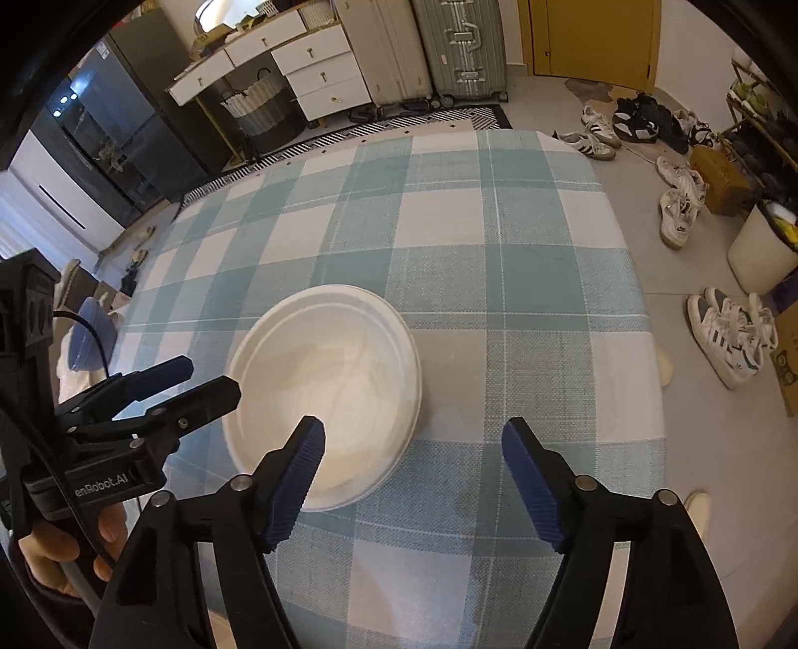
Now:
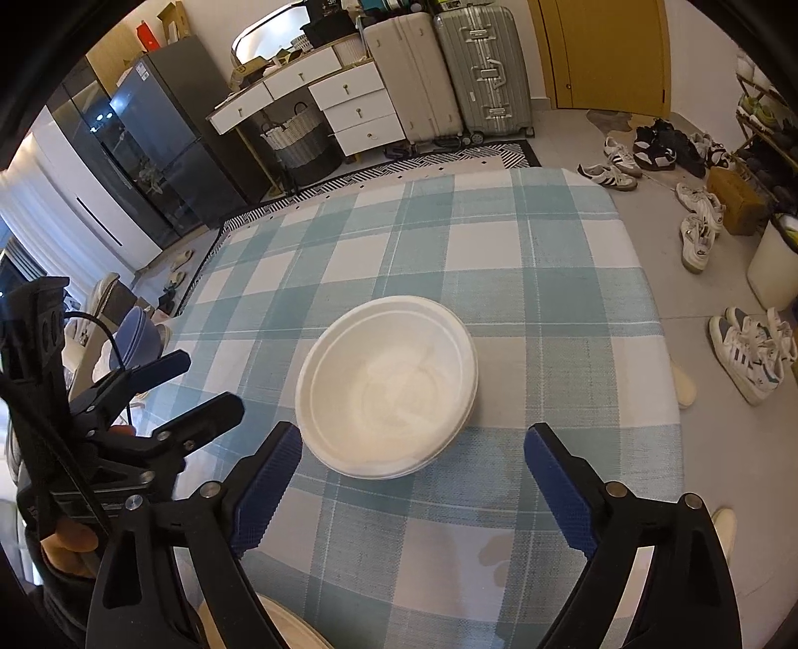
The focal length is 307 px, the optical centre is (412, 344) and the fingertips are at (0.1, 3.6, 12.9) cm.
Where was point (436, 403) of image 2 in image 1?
[376, 415]
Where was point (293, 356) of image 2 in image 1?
[229, 351]
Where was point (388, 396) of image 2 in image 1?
[321, 406]
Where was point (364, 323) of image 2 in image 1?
[295, 317]
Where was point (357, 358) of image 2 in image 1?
[286, 361]
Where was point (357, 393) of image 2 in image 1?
[288, 401]
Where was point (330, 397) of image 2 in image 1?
[259, 405]
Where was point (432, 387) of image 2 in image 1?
[370, 397]
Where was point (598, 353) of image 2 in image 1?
[574, 351]
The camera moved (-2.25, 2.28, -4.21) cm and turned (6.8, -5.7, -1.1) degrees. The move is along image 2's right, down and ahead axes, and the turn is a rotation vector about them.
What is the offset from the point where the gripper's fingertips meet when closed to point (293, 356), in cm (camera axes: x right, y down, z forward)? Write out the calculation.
Match in image 1: (229, 351)
Lens distortion: too large to triangulate
Depth: about 32.3 cm
Right of the camera: about -13.3 cm
Down from the camera: about 1.3 cm
From the fingertips = (right, down, depth) - fingertips = (-13.3, 1.3, 32.3) - (0.1, 3.6, 12.9) = (-13.4, -2.3, 19.4) cm
If I closed now, would that point be between the fingertips? no
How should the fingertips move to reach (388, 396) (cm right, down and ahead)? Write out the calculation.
Match in image 1: (321, 406)
Lens distortion: small
Corrected for the turn = (321, 406) rotated by (-6.8, 5.7, 1.1) degrees = (350, 442)
Shift in y = 442 - 396 = 46 px
Pixels from centre = 442 - 344 = 98 px
Depth = (focal length * move down - pixels from centre * move ahead) / shift = (307 * 2.28 - 98 * (-4.21)) / 46 = (699.96 - (-412.58)) / 46 = 1112.54 / 46 = 24.2 cm
Right of the camera = (x - centre x) * depth / focal length = (388 - 412) * 24.2 / 307 = -1.9 cm
Down from the camera = (y - centre y) * depth / focal length = (396 - 344) * 24.2 / 307 = 4.1 cm
From the fingertips = (right, down, depth) - fingertips = (-1.9, 4.1, 24.2) - (0.1, 3.6, 12.9) = (-2.0, 0.5, 11.3) cm
If I closed now, would that point be between the fingertips? no
